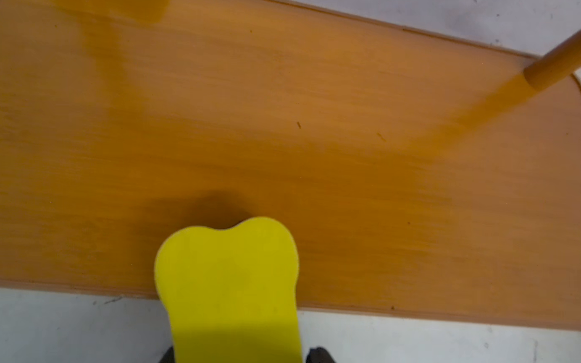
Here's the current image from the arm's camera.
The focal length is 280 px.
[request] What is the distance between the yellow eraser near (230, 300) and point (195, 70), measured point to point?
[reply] 93 mm
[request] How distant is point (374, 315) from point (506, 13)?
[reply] 209 mm
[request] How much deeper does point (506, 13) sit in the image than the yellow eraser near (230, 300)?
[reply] 140 mm
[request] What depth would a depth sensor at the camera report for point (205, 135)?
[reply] 113 mm
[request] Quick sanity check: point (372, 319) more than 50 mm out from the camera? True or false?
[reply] True
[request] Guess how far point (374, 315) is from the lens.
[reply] 113 mm
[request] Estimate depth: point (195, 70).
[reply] 122 mm
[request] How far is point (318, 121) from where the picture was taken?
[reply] 131 mm
